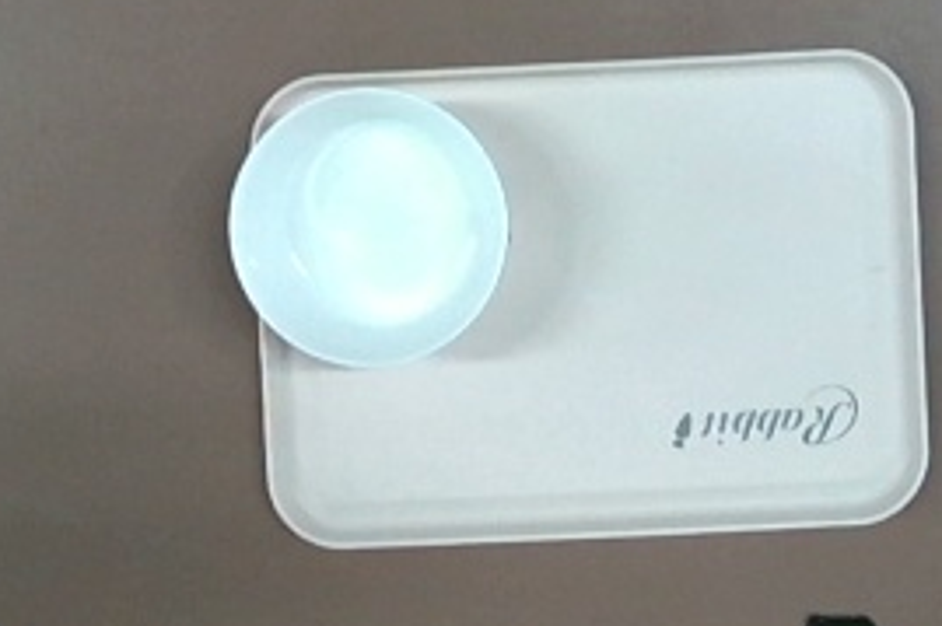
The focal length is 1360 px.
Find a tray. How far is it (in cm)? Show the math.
Location: (698, 347)
Edges: (577, 66), (601, 538)
Size in pixels = sqrt((601 - 577)^2 + (538 - 66)^2) = 473 px
True size: about 22.0 cm
Distance = focal length * true size / size in pixels = 1360 * 22.0 / 473 = 63.3 cm
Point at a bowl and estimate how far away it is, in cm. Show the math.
Location: (369, 197)
Edges: (229, 227), (506, 227)
Size in pixels = 506 - 229 = 277 px
True size: about 12.0 cm
Distance = focal length * true size / size in pixels = 1360 * 12.0 / 277 = 58.9 cm
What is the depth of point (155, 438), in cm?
63.6
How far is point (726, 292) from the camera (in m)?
0.63
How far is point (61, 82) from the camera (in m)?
0.64
